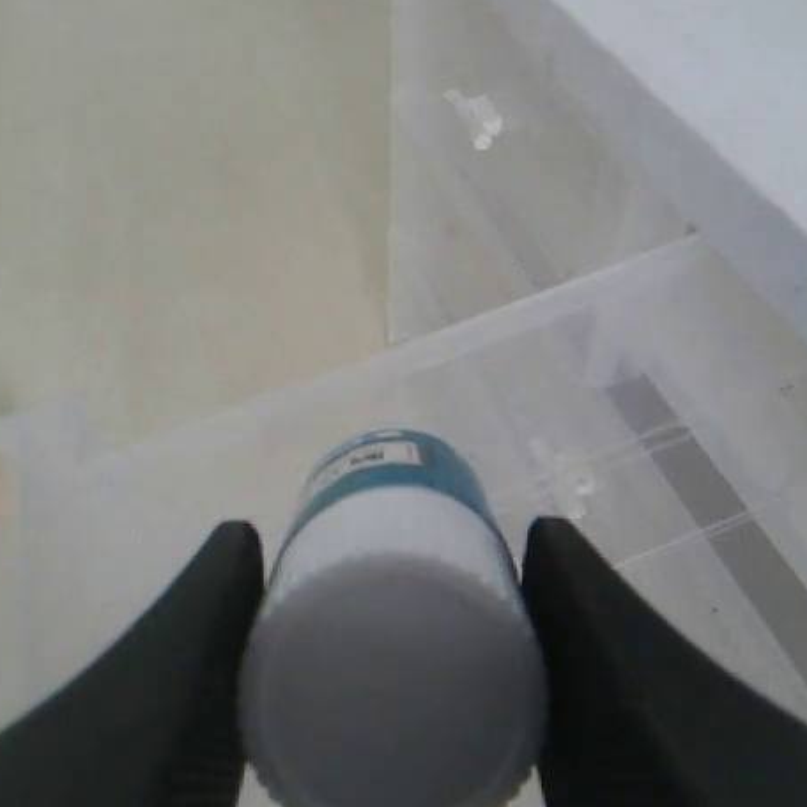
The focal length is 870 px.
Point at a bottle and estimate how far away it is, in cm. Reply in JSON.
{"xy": [390, 618], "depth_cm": 9.1}
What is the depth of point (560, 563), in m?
0.10
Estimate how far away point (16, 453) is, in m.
0.17
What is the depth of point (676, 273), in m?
0.18
